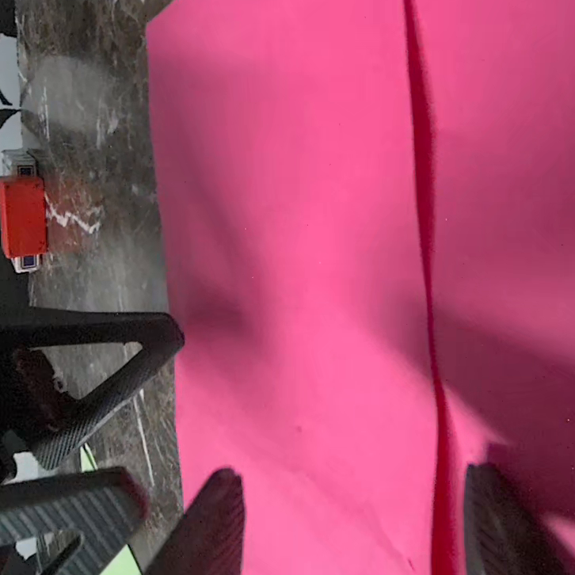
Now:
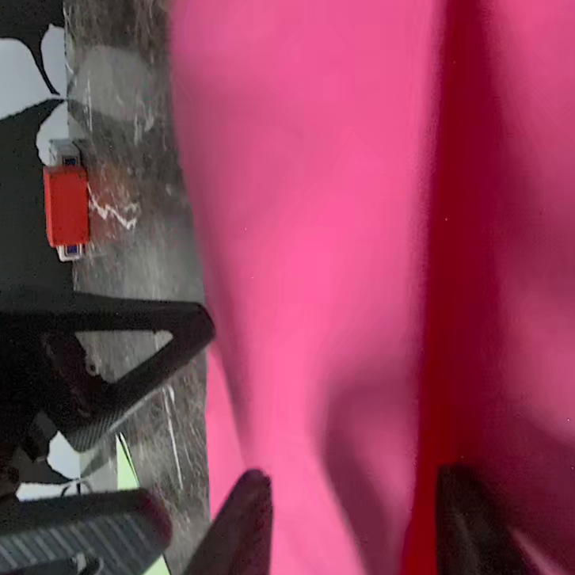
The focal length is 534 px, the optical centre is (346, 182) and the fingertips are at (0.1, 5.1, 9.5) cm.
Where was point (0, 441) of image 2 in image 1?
out of view
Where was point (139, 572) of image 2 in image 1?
[116, 547]
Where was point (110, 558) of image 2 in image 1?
[90, 533]
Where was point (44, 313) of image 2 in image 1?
[11, 329]
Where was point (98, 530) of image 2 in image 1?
[80, 506]
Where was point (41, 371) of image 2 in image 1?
[10, 387]
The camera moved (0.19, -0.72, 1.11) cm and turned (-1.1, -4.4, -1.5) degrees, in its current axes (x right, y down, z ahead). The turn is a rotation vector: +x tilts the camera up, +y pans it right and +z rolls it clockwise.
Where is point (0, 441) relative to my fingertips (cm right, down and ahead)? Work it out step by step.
Same point in image 1: out of view, so can't triangulate
Depth by eye ~ 17.6 cm
Right of the camera ~ -11.4 cm
Down from the camera ~ 8.0 cm
Offset = (right, down, depth) - fingertips = (-11.4, 8.0, 17.6) - (0.1, 5.1, 9.5) = (-11.5, 2.9, 8.1) cm
Between the fingers? no
